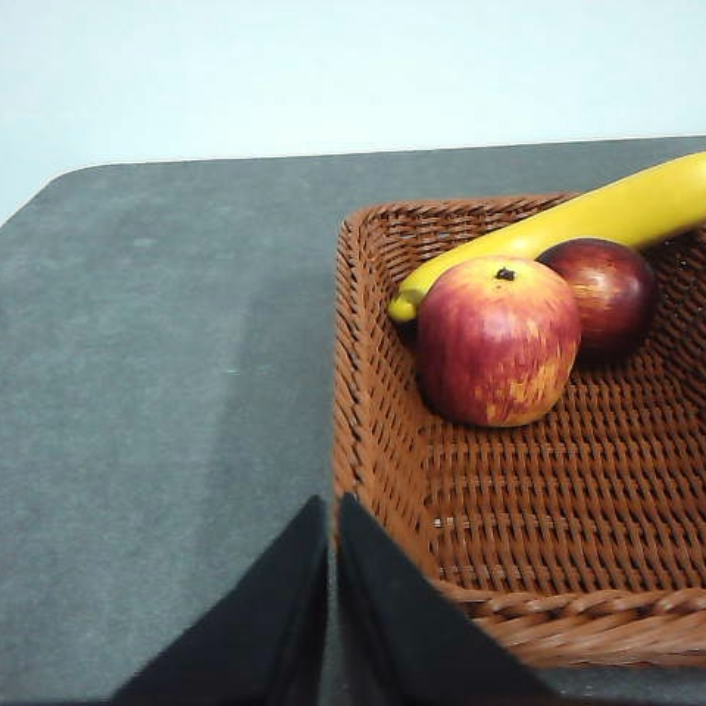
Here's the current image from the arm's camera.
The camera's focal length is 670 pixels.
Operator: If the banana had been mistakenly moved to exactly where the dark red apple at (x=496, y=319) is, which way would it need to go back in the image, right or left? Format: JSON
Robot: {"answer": "right"}
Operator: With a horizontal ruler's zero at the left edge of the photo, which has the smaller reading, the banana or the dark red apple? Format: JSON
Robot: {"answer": "the dark red apple"}
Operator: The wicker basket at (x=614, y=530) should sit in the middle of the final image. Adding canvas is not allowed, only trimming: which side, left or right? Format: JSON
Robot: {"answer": "left"}
